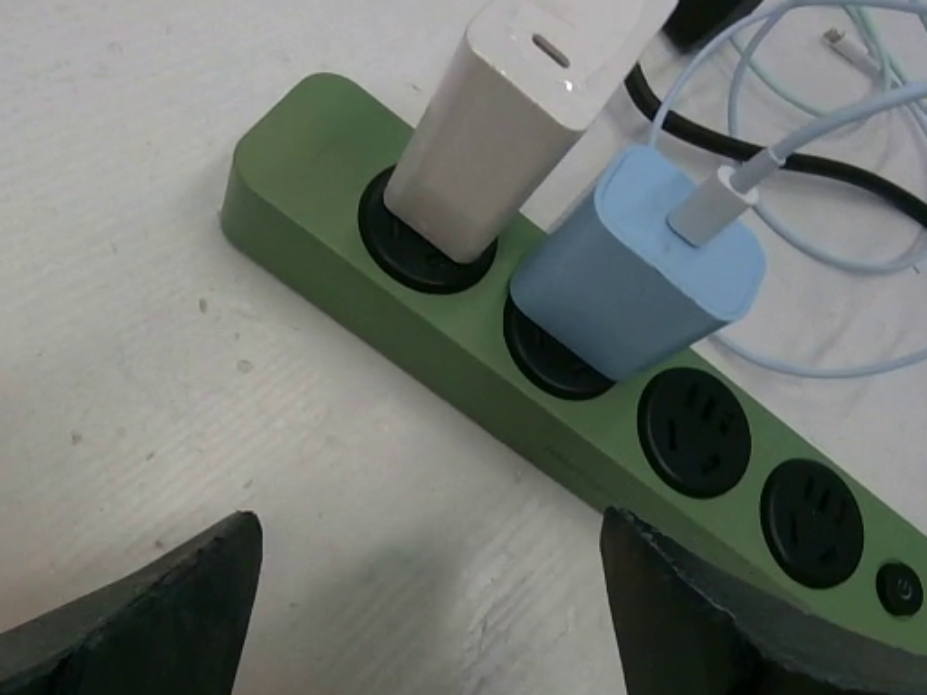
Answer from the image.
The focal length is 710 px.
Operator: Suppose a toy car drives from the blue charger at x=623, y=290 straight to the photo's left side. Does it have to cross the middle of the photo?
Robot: yes
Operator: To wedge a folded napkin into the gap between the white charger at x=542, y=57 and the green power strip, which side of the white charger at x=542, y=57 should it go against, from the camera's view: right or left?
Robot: left
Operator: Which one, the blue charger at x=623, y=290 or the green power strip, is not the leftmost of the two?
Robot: the blue charger
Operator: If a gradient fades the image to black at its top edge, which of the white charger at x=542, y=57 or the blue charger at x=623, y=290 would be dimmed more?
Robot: the white charger
